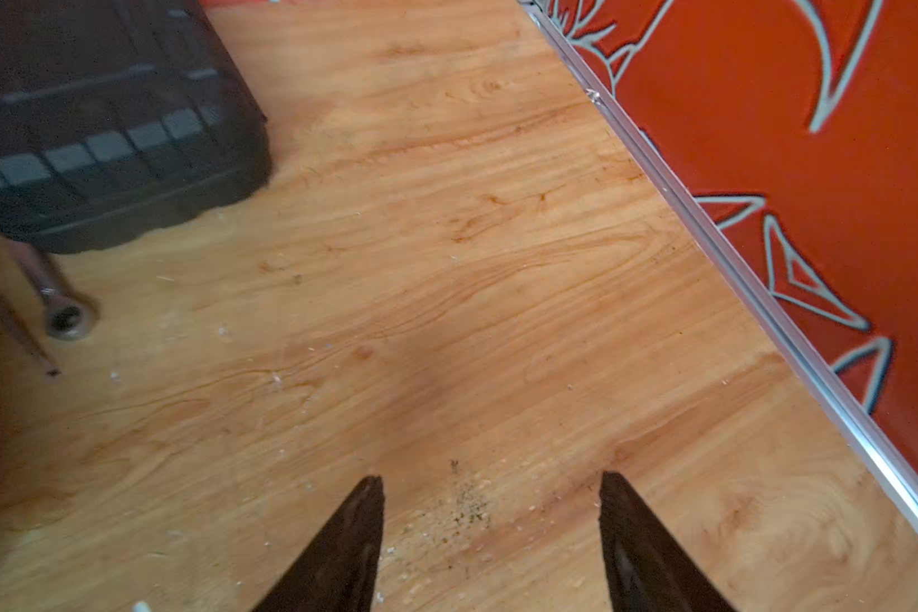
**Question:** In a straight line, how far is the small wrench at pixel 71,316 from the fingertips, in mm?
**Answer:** 254

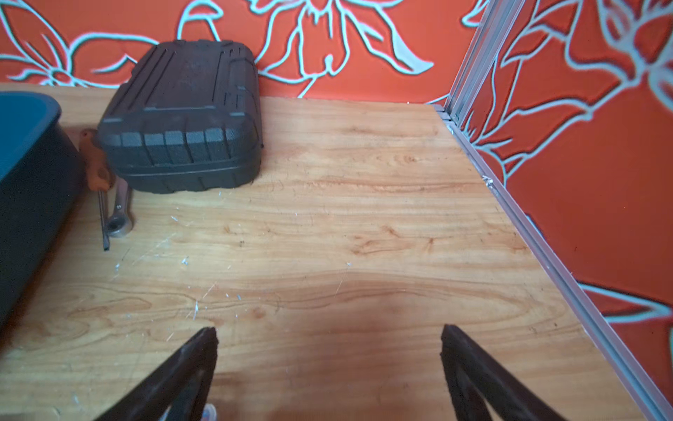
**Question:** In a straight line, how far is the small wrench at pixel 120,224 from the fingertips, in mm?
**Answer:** 229

